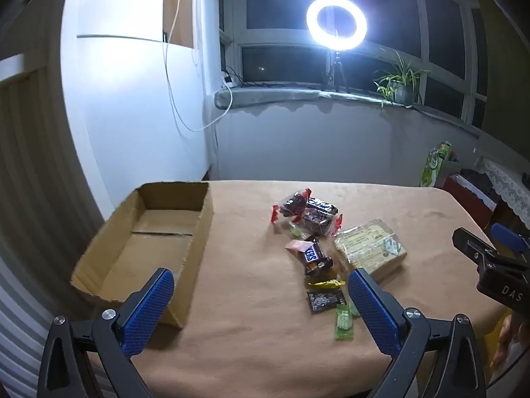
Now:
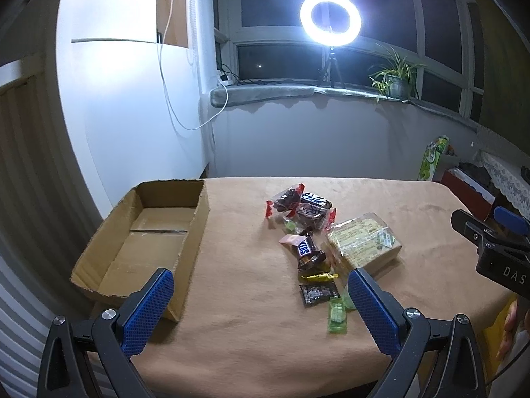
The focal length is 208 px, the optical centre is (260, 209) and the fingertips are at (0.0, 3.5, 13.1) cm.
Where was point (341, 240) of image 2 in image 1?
[348, 247]
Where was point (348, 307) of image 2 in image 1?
[355, 313]
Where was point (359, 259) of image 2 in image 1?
[366, 266]
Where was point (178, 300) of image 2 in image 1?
[182, 305]
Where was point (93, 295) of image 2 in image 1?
[93, 298]
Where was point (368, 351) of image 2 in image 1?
[373, 357]
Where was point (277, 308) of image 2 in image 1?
[283, 315]
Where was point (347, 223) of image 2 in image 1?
[354, 230]
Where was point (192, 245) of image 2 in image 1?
[196, 250]
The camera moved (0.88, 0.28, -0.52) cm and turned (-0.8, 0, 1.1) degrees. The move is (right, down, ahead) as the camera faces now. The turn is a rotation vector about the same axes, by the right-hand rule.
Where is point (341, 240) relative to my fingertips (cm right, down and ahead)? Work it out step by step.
Match in image 1: (348, 247)
Lens distortion: small
Corrected for the turn = (348, 247) rotated by (0.8, 0, -1.1) degrees = (348, 242)
Disparity in x = 348 - 341 = 7 px, too small to triangulate
Estimated depth ≈ 27.6 cm
Right of the camera ≈ 11.4 cm
Down from the camera ≈ 4.4 cm
Offset = (right, down, depth) - fingertips = (11.4, 4.4, 27.6) - (0.0, 3.5, 13.1) = (11.4, 0.9, 14.5) cm
Between the fingers? no
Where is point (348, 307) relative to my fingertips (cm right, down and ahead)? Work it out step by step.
Match in image 1: (355, 313)
Lens distortion: too large to triangulate
Estimated depth ≈ 22.7 cm
Right of the camera ≈ 11.2 cm
Down from the camera ≈ 12.4 cm
Offset = (right, down, depth) - fingertips = (11.2, 12.4, 22.7) - (0.0, 3.5, 13.1) = (11.2, 8.9, 9.6) cm
Between the fingers? no
